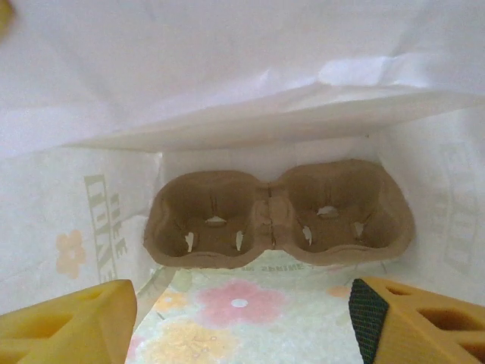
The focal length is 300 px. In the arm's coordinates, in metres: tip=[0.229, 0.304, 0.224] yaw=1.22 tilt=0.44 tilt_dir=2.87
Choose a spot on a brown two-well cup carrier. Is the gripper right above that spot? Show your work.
Brown two-well cup carrier: pixel (276, 212)
Spot straight below the gripper: (249, 221)
Error right in the image ~ 0.023 m
Error up in the image ~ 0.007 m
Image right, in the arm's axes = (cos(yaw), sin(yaw)) = (cos(1.22), sin(1.22)) = (0.344, 0.939)
Image up, in the arm's axes = (-sin(yaw), cos(yaw)) = (-0.939, 0.344)
Move = error right * image right + error up * image up = 0.023 * (0.344, 0.939) + 0.007 * (-0.939, 0.344) = (0.001, 0.024) m
New position = tip + move = (0.229, 0.304) + (0.001, 0.024) = (0.230, 0.328) m
Distance to move = sqrt(0.001**2 + 0.024**2) = 0.024 m
Lined up (within 0.02 m)? 0.024 >= 0.02, so no
